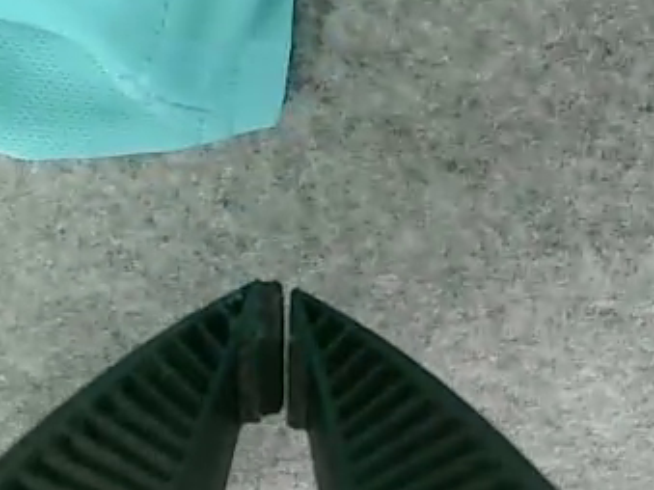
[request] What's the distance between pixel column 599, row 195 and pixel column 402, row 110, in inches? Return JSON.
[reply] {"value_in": 2.1}
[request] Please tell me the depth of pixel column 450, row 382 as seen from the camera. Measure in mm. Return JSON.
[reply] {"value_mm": 245}
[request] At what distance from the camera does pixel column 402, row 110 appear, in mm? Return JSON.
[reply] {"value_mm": 204}
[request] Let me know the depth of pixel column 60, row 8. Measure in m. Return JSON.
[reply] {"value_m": 0.171}
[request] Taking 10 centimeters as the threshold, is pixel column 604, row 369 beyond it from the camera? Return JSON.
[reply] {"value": true}
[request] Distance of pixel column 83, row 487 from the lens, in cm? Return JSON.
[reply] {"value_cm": 9.2}
